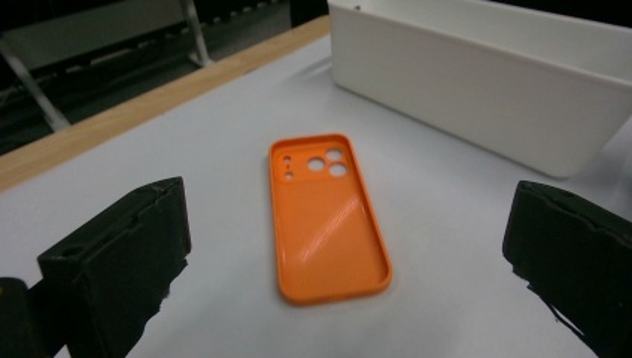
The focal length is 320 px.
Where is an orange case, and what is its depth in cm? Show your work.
Position in the image: (333, 257)
Endpoints: (275, 224), (373, 212)
Size in the image = √((373 − 275)² + (224 − 212)²) = 99 px
Real size ≈ 7.5 cm
Depth = focal length × real size / size in the image = 320 × 7.5 / 99 = 24.2 cm
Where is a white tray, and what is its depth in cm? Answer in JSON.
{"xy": [510, 75], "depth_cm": 24.6}
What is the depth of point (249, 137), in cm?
32.5
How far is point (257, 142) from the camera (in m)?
0.319
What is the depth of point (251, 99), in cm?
37.4
